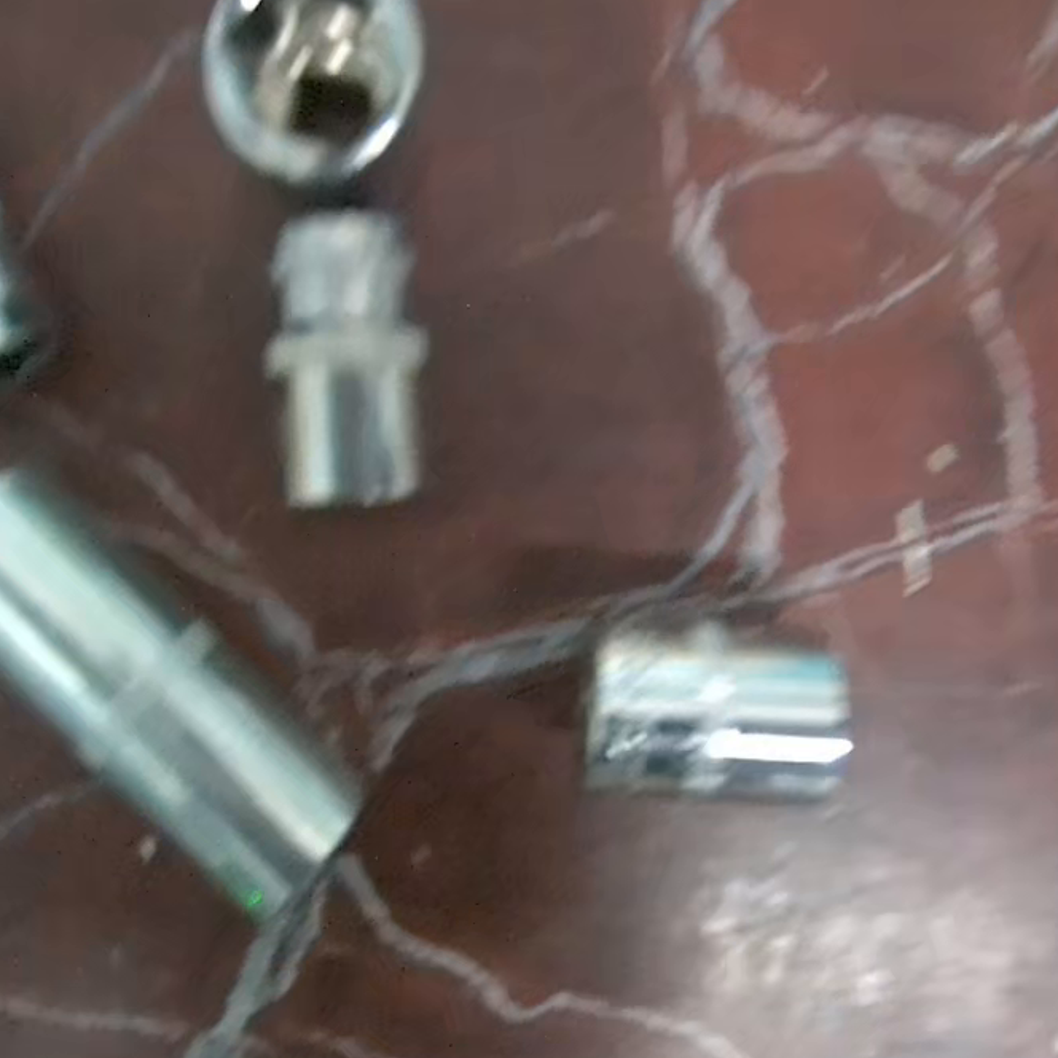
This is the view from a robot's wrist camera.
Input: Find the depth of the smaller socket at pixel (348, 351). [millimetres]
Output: 103 millimetres
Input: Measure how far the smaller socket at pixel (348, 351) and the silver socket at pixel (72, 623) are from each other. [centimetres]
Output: 3.6 centimetres
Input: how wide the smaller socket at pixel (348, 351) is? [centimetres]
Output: 1.5 centimetres
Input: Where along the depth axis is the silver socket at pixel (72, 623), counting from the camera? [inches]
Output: 4.1 inches
